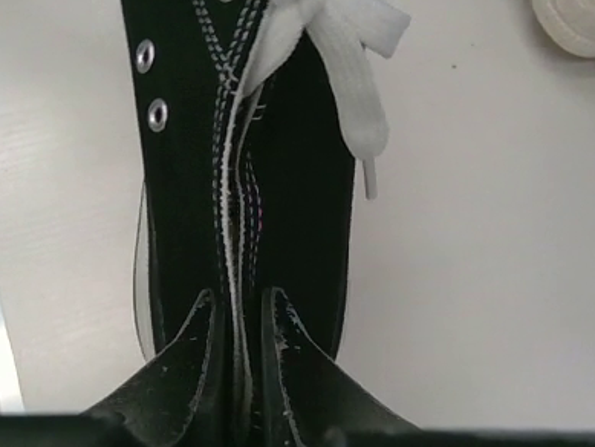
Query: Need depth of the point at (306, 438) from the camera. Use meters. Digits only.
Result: 0.064
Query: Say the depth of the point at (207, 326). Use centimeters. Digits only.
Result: 11.2
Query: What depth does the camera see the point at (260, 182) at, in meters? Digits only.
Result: 0.150
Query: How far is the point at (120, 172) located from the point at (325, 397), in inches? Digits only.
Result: 12.6
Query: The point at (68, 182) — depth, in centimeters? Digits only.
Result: 36.9
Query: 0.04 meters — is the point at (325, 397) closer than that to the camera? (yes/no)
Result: No
